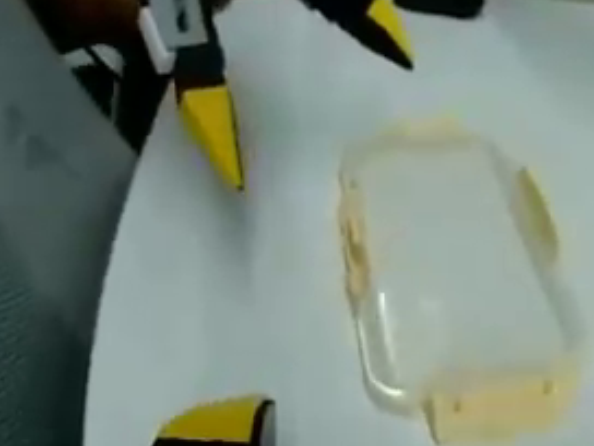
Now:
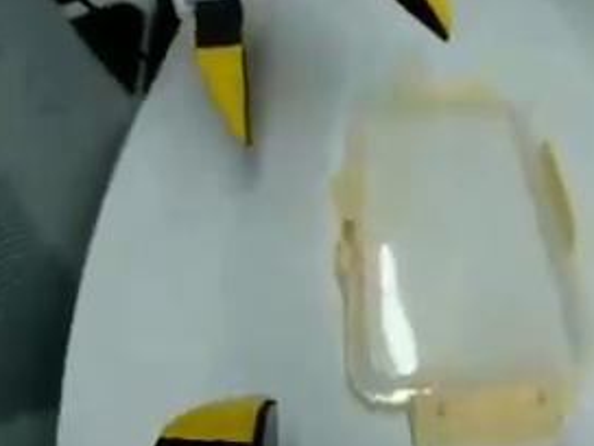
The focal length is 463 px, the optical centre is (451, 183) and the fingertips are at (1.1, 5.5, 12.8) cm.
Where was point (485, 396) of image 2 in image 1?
[497, 392]
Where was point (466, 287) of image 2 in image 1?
[464, 296]
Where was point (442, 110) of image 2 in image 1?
[424, 145]
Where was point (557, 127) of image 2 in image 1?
[533, 155]
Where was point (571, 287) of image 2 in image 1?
[558, 292]
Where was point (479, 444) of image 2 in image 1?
[494, 436]
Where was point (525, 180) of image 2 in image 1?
[506, 201]
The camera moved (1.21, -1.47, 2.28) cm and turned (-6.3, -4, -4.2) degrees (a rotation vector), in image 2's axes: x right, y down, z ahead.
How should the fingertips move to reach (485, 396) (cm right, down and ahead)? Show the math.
In image 1: (497, 392)
Lens distortion: large, but it mostly cancels out here
With the camera's turn undone = (497, 392) rotated by (6.3, 4, 4.2) degrees = (514, 339)
Parallax in y = 339 − 396 = -57 px
Pixels from centre = 339 − 183 = 156 px
Depth = (focal length × move down − pixels from centre × move ahead) / parallax = (463 × (-1.47) − 156 × 2.28) / (-57) = (-680.61 − 355.68) / (-57) = -1036.29 / (-57) = 18.2 cm
Right of the camera ≈ 1.4 cm
Down from the camera ≈ 9.1 cm
From the fingertips = (right, down, depth) − fingertips = (1.4, 9.1, 18.2) − (1.1, 5.5, 12.8) = (0.3, 3.6, 5.4) cm
Is that point where the fingertips would close? no
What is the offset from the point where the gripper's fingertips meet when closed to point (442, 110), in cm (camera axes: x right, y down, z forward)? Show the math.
In image 1: (424, 145)
Lens distortion: small
With the camera's turn undone = (424, 145) rotated by (6.3, 4, 4.2) degrees = (461, 92)
Parallax in x = 461 − 442 = 19 px
Pixels from centre = 461 − 451 = 10 px
Depth = (focal length × move right − pixels from centre × move ahead) / parallax = (463 × 1.21 − 10 × 2.28) / 19 = (560.23 − 22.8) / 19 = 537.43 / 19 = 28.3 cm
Right of the camera = (x − centre x) × depth / focal length = (442 − 451) × 28.3 / 463 = -0.6 cm
Down from the camera = (y − centre y) × depth / focal length = (110 − 183) × 28.3 / 463 = -4.5 cm
From the fingertips = (right, down, depth) − fingertips = (-0.6, -4.5, 28.3) − (1.1, 5.5, 12.8) = (-1.7, -10.0, 15.5) cm
Is that point where the fingertips would close? no
